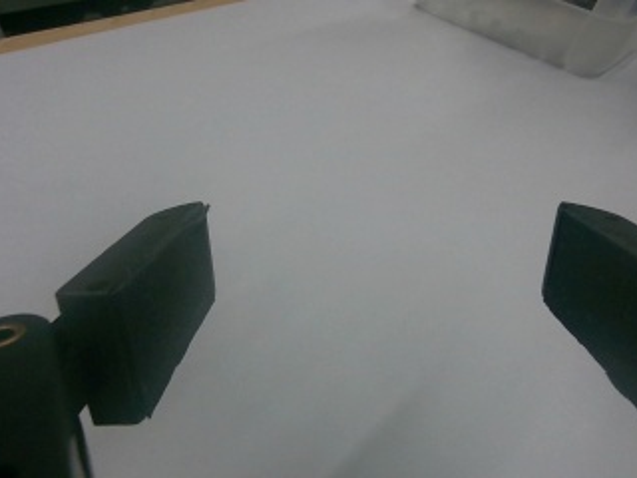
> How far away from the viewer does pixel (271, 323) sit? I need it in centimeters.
18.7
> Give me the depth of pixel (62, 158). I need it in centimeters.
25.8
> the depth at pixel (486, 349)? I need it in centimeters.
18.1
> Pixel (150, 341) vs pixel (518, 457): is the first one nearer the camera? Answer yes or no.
yes
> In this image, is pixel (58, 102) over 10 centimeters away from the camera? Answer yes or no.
yes
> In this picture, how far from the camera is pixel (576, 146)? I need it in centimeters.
29.3
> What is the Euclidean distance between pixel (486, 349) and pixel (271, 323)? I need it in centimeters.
9.3
